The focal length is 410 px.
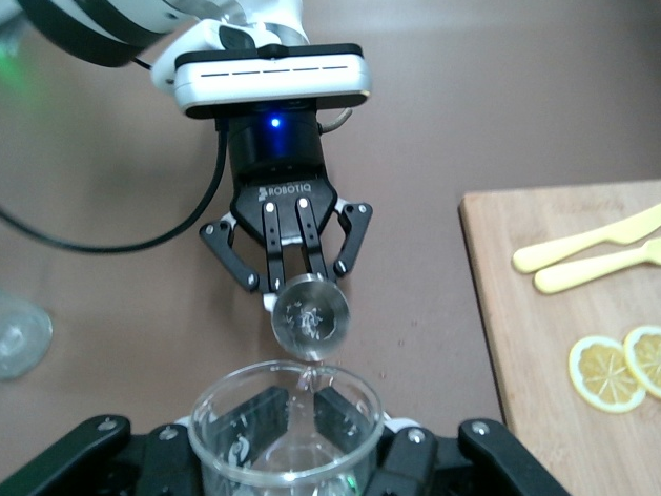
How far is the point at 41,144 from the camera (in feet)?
1.68

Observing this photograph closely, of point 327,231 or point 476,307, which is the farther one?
point 327,231

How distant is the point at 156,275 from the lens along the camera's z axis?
41.4cm

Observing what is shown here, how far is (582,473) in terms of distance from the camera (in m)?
0.29

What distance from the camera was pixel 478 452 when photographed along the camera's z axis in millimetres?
96

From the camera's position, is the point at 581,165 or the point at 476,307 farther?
the point at 581,165

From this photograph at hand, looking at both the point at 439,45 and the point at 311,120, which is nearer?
the point at 311,120

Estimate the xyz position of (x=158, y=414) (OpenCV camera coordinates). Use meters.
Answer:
(-0.150, 0.145, 0.351)

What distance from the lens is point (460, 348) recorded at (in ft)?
1.18

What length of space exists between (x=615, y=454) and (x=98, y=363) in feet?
1.43

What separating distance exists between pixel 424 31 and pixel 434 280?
1.240 ft

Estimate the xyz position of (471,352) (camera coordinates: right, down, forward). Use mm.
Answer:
(124, 92, 357)

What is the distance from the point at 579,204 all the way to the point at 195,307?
1.277 feet

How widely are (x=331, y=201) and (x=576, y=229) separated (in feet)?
0.85

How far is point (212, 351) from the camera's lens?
0.37 metres

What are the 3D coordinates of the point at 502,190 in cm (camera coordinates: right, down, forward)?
(17.5, -5.8, 41.0)

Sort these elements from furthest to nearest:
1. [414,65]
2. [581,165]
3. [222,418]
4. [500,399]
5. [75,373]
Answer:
[414,65], [581,165], [75,373], [500,399], [222,418]

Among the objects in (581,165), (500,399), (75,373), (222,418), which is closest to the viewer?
(222,418)

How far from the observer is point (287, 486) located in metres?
0.09

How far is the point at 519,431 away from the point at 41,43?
79.2 cm

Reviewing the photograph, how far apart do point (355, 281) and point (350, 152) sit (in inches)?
6.34

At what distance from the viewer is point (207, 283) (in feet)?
1.33

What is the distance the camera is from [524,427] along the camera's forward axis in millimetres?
310
